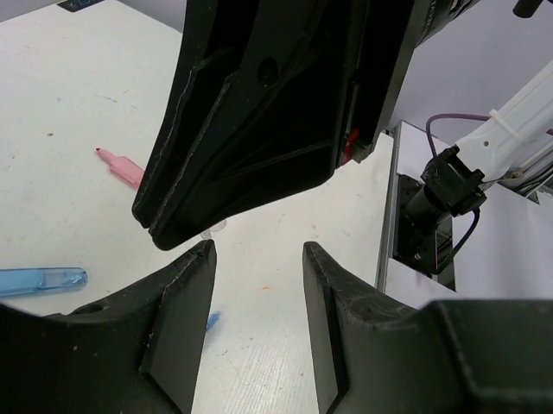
Laterally, the blue pen at x=18, y=282 lies away from the gripper tips by 0.232 meters left.
The forward offset of the blue pen at x=18, y=282 from the gripper's fingertips along the approach axis is 0.064 meters.
